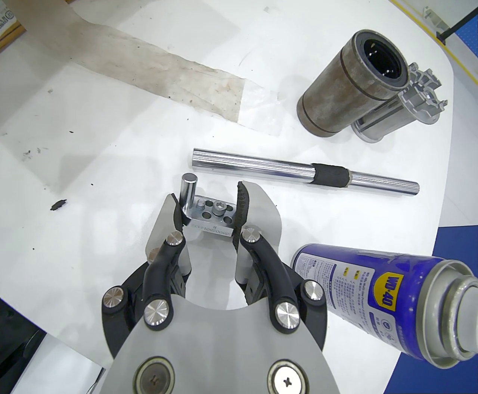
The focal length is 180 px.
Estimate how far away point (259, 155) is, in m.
0.16
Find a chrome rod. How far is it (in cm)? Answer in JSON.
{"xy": [269, 170], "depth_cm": 14.6}
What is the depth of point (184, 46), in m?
0.17
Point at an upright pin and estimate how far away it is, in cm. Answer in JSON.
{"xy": [188, 192], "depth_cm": 10.6}
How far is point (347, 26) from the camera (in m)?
0.22
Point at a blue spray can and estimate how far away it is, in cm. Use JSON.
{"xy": [374, 295], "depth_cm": 7.6}
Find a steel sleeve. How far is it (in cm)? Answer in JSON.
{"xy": [347, 97], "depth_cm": 12.1}
